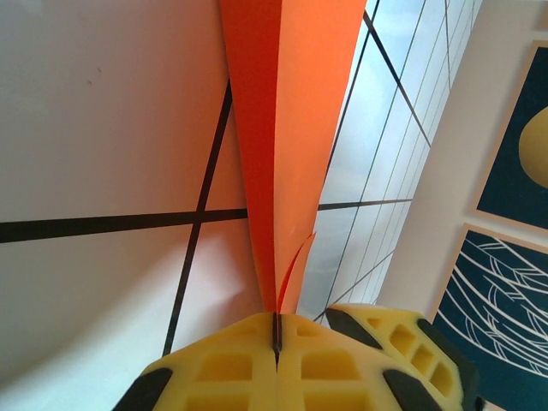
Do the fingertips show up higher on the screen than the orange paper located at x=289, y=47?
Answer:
Nope
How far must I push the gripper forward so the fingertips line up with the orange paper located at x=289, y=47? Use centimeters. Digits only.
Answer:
4.3
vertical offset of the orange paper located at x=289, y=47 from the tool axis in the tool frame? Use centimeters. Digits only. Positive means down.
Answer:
-7.0
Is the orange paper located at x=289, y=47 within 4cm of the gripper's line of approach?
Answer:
Nope
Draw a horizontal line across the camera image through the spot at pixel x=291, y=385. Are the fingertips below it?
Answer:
Nope
